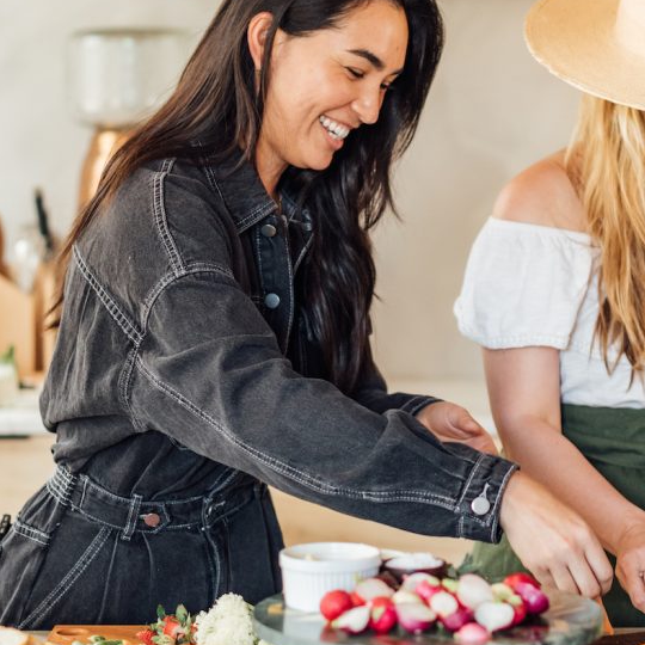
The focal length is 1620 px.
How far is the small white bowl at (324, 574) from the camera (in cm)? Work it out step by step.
Edges: (279, 565), (381, 565)
Physical size: about 9.1 cm
Size in the image = 381 - 279 = 102 px
Depth = focal length * physical size / size in the image = 1620 * 9.1 / 102 = 144.5 cm
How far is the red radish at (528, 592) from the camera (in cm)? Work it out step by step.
Edges: (513, 574), (543, 614)
Physical size: about 4.4 cm
Size in the image = sqrt((543 - 513)^2 + (614 - 574)^2) = 50 px
Depth = focal length * physical size / size in the image = 1620 * 4.4 / 50 = 142.6 cm
